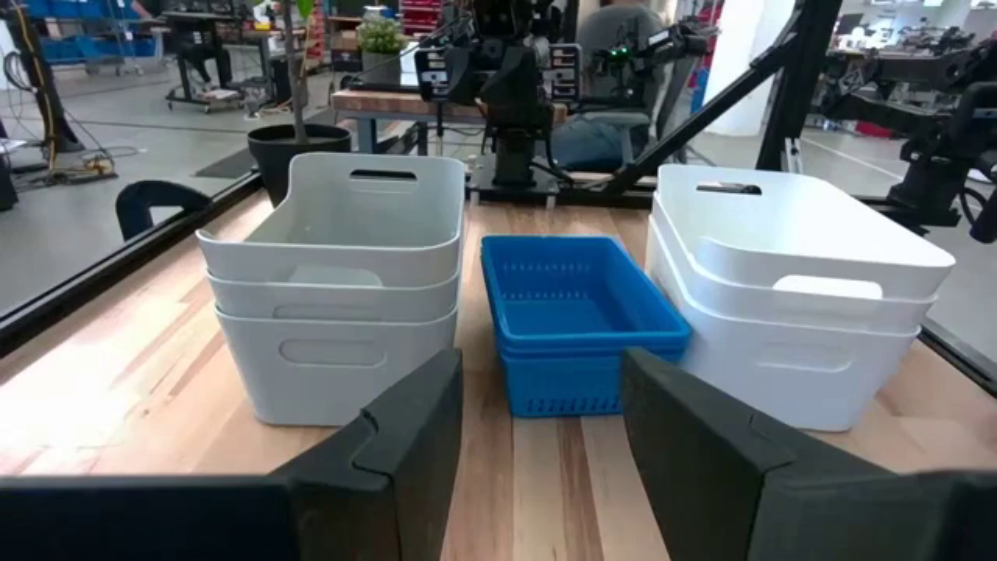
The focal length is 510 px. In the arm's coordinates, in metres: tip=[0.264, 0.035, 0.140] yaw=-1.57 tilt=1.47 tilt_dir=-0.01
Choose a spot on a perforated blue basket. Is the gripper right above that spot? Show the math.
Perforated blue basket: pixel (580, 306)
Spot straight below the gripper: below the image
Offset right in the image ≈ 0.068 m
Offset up in the image ≈ 0.315 m
Image right, in the arm's axes = (cos(yaw), sin(yaw)) = (cos(-1.57), sin(-1.57)) = (0.001, -1.000)
Image up, in the arm's axes = (-sin(yaw), cos(yaw)) = (1.000, 0.001)
Move = offset right × image right + offset up × image up = 0.068 × (0.001, -1.000) + 0.315 × (1.000, 0.001) = (0.315, -0.068) m
Goal = tip + move = (0.264, 0.035) + (0.315, -0.068) = (0.579, -0.033) m
Length of the move = √(0.315² + (-0.068)²) = 0.322 m
Lined up (within 0.02 m)? 0.322 ≥ 0.02, so no
